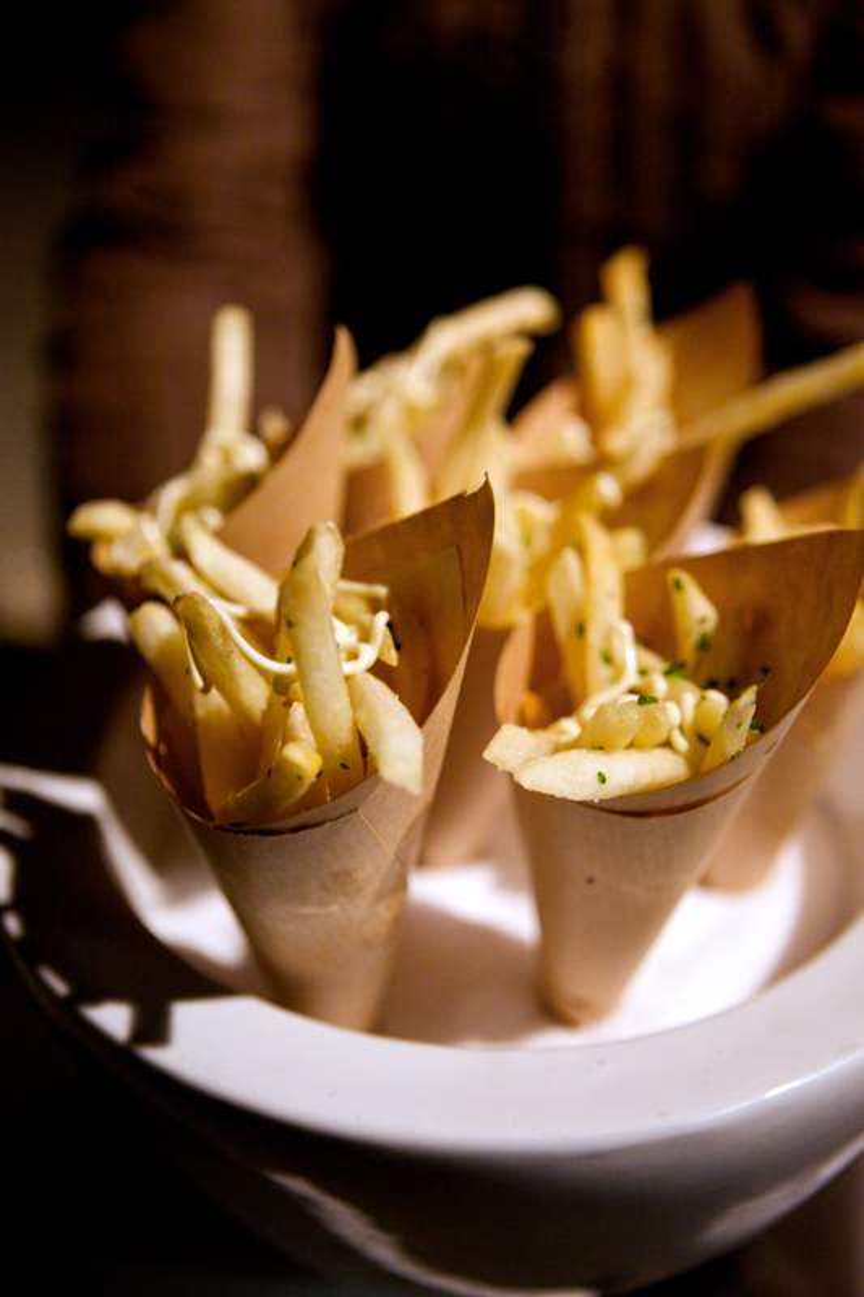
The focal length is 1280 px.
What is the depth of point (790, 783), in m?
0.375
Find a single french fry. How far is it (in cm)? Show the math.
Pixel: (321, 675)
Opposite edges: (299, 561), (347, 788)
Span in the image = sqrt((347 - 299)^2 + (788 - 561)^2) = 232 px
Actual span: about 4.8 cm
Depth = focal length * actual span / span in the image = 1280 * 4.8 / 232 = 26.5 cm
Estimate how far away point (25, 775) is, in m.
0.387
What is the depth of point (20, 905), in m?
0.335
